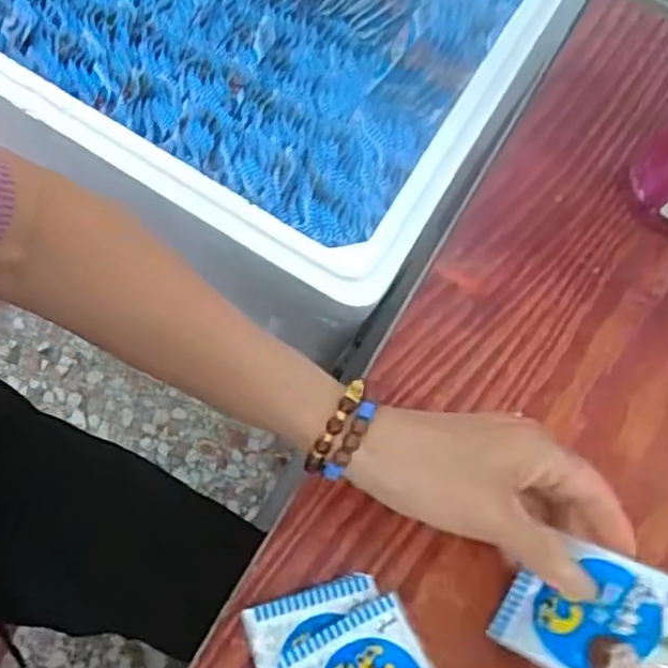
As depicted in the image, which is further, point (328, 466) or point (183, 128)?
point (183, 128)

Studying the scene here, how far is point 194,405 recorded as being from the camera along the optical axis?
1029 mm

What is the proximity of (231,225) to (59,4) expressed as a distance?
372mm

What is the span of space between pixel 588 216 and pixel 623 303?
0.067m

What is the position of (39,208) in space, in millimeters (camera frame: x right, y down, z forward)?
(-154, -66, 315)

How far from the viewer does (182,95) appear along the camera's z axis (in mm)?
597

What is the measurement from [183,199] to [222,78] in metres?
0.233

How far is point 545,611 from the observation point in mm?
357

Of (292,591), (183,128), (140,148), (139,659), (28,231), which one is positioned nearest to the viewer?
(28,231)

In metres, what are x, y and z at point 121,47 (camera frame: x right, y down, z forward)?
(-0.210, -0.284, 0.600)

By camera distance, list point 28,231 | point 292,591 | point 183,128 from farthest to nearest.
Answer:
point 183,128, point 292,591, point 28,231

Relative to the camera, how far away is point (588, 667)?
33.8cm

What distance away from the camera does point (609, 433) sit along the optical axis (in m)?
0.451

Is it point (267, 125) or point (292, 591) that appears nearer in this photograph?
point (292, 591)

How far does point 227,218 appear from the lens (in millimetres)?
429

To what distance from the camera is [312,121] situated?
61.3cm

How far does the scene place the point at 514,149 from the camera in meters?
0.521

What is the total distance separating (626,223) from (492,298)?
0.388ft

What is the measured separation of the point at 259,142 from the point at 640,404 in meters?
0.357

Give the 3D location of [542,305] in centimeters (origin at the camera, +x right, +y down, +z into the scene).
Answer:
(13.2, -2.2, 47.1)

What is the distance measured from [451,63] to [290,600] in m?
0.448

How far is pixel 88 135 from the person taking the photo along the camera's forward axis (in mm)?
429

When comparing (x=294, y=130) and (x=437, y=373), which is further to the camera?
(x=294, y=130)
